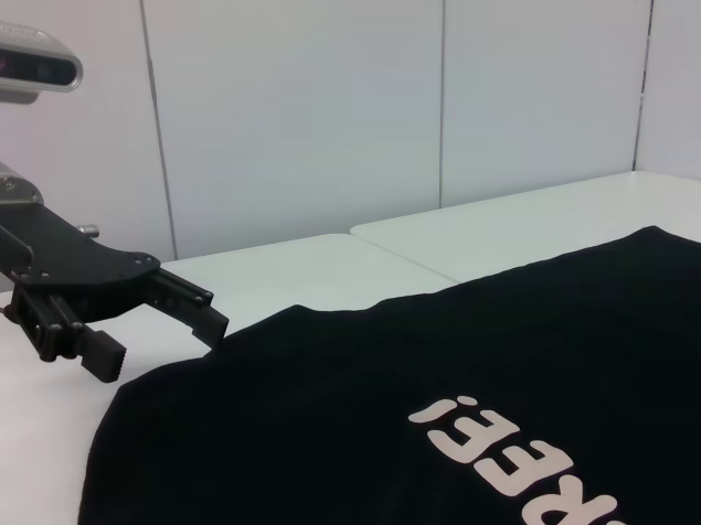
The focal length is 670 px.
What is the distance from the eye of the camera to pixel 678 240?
0.78 metres

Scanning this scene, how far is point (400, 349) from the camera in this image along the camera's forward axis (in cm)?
53.3

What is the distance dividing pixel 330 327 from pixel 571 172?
0.68 meters

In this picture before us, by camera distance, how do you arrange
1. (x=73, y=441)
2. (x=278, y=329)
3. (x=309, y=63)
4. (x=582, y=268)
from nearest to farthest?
1. (x=73, y=441)
2. (x=278, y=329)
3. (x=582, y=268)
4. (x=309, y=63)

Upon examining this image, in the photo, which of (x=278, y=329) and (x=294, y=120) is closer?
(x=278, y=329)

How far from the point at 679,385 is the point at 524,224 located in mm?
429

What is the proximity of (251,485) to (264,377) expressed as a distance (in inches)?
4.78

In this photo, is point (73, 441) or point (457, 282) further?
point (457, 282)

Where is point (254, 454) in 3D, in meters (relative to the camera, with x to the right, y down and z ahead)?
(-0.058, 0.117, 0.406)

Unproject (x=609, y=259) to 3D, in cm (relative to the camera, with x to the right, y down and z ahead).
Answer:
(28.0, -0.3, 72.5)

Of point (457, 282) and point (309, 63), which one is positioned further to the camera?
point (309, 63)

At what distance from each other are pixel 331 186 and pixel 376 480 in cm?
58.2

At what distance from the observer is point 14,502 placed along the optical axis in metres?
0.38

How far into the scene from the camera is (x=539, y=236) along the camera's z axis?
82.3 centimetres

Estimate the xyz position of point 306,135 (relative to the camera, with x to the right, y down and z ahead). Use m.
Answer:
(-0.058, -0.167, 0.879)

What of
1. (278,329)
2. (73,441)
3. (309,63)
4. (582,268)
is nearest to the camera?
(73,441)

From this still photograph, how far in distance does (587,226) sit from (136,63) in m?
0.58

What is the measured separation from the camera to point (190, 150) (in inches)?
32.26

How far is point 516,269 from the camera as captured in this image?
27.77 inches

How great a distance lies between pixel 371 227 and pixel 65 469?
21.65 inches

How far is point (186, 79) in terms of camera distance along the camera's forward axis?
0.80 metres

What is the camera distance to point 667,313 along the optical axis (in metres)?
0.59

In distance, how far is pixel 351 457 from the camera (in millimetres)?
401
